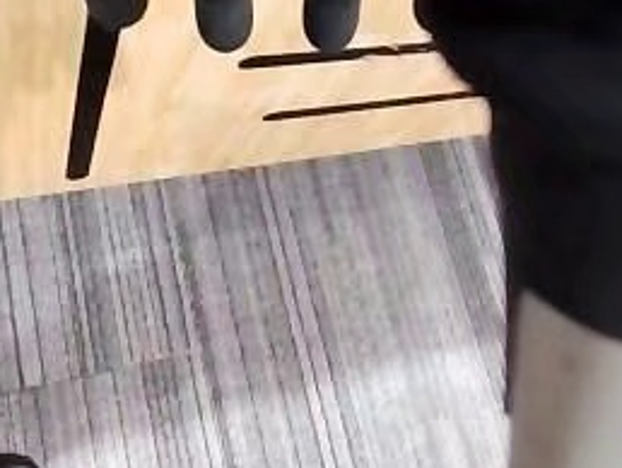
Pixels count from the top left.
**Which of these two is further from the camera: the spot at (574, 416), the spot at (95, 261)?**
the spot at (95, 261)

**Which of these two is further from the camera: the spot at (276, 413), the spot at (473, 218)?**
the spot at (473, 218)

**Which of these two is further from the camera: the spot at (254, 430), the spot at (423, 201)?**
the spot at (423, 201)

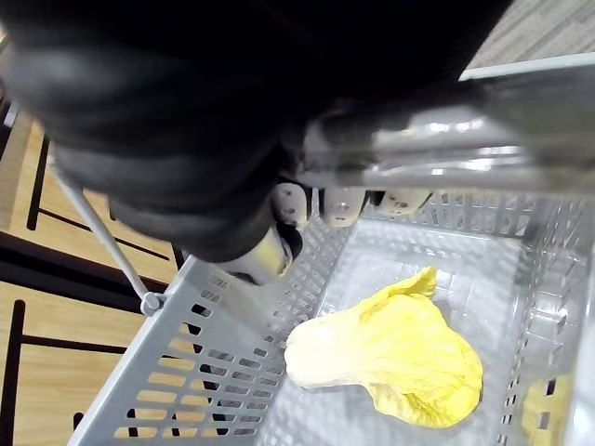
**Which of these two is further from the camera: the spot at (21, 88), the spot at (244, 422)?**
the spot at (244, 422)

**Which of these two is further from the camera: the spot at (251, 420), the spot at (183, 354)?**
the spot at (251, 420)

**Which of these two is further from the camera: the spot at (481, 265), the spot at (374, 258)?**
the spot at (374, 258)

